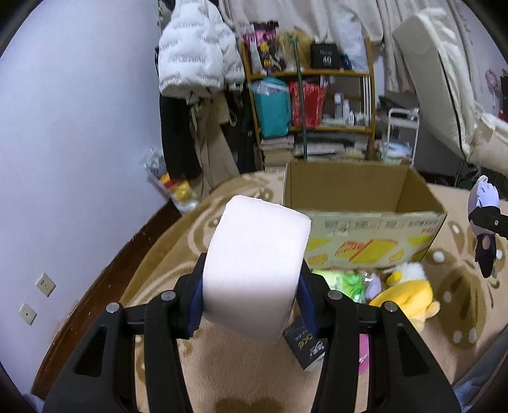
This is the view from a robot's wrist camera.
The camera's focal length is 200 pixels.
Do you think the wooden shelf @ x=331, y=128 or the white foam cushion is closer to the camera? The white foam cushion
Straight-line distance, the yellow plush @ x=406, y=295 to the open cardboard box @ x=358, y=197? Roughly 22.5 cm
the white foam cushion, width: Roughly 4.6 cm
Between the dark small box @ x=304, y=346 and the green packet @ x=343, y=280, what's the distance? Roughly 9.9 cm
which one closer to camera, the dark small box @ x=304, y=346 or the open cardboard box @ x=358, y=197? The dark small box
